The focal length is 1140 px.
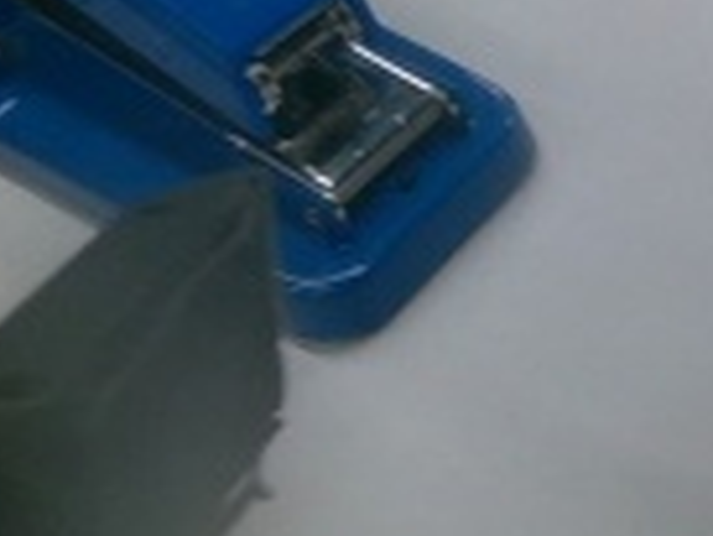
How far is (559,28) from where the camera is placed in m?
0.20

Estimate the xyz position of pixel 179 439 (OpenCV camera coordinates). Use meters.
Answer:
(-0.011, 0.012, 0.083)

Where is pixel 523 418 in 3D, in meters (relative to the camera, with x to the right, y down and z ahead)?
(0.022, 0.020, 0.150)

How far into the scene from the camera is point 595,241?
165 mm

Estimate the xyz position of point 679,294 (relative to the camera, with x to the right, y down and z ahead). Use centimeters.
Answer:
(4.5, 0.4, 15.6)

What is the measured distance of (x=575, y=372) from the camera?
153 mm

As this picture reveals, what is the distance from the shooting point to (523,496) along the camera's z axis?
0.471 feet

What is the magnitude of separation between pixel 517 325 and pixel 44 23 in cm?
9.4

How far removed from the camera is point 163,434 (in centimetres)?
8.1

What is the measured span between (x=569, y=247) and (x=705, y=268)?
0.80 inches

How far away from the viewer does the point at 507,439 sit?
0.490 ft

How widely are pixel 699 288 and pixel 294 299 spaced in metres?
0.06

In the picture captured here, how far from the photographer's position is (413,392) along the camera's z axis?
0.517ft

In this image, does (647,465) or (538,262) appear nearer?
(647,465)

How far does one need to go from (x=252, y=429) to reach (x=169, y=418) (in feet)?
0.05

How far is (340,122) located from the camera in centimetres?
16.6

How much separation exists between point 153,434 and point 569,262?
96mm

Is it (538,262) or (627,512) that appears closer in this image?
(627,512)

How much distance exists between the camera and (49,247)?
7.58 inches

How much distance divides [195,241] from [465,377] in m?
0.07
